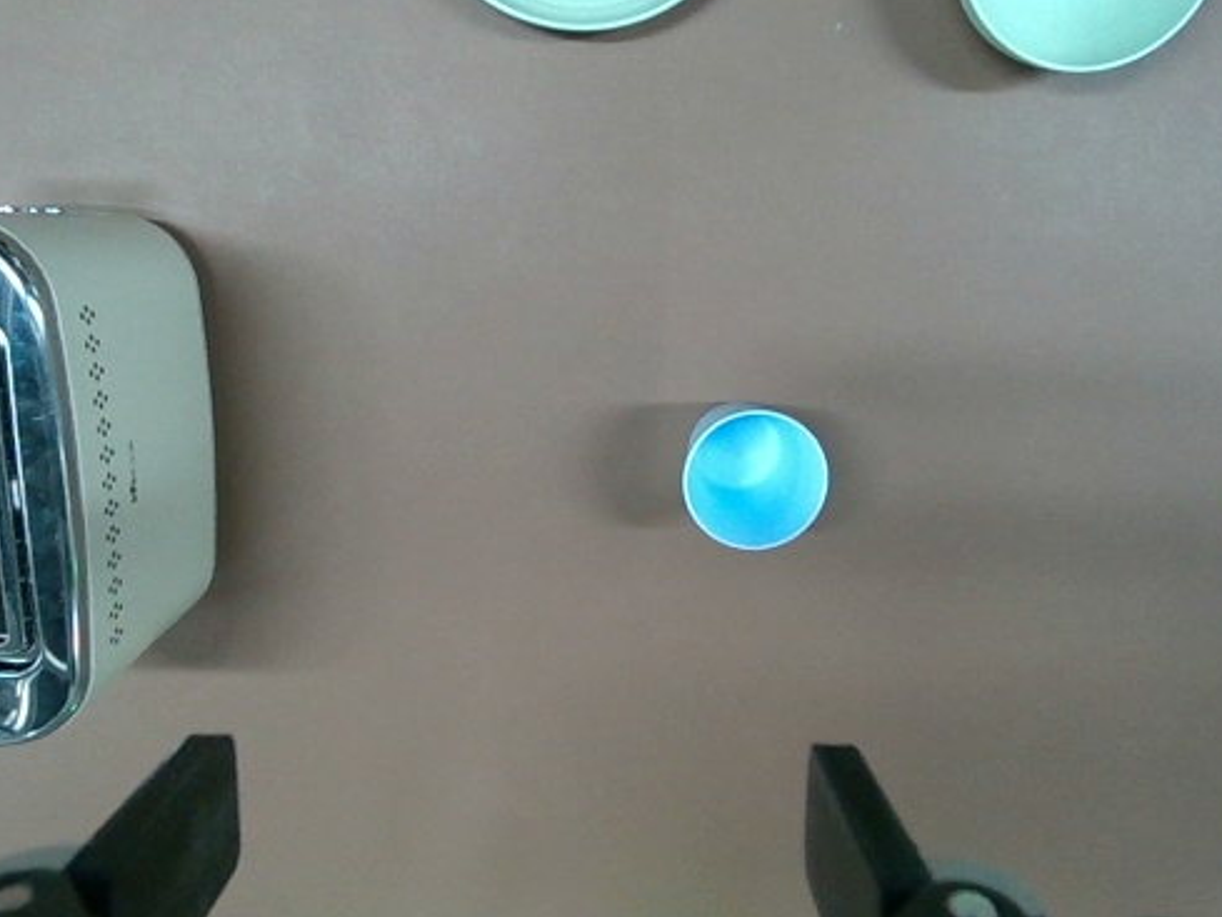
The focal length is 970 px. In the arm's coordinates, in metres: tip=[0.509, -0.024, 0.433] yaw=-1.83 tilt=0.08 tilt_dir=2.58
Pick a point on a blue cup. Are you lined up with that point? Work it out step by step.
Blue cup: at (753, 468)
Spot straight below the gripper: (586, 413)
Offset right in the image: about 0.102 m
Offset up in the image: about -0.035 m
Image right, in the arm's axes = (cos(yaw), sin(yaw)) = (cos(-1.83), sin(-1.83)) = (-0.256, -0.967)
Image up, in the arm's axes = (-sin(yaw), cos(yaw)) = (0.967, -0.256)
Move = offset right * image right + offset up * image up = 0.102 * (-0.256, -0.967) + (-0.035) * (0.967, -0.256) = (-0.060, -0.090) m
Target = tip + move = (0.509, -0.024) + (-0.060, -0.090) = (0.449, -0.114) m
Length of the move = sqrt((-0.060)^2 + (-0.090)^2) = 0.108 m
Lined up (within 0.02 m)? 0.108 >= 0.02, so no
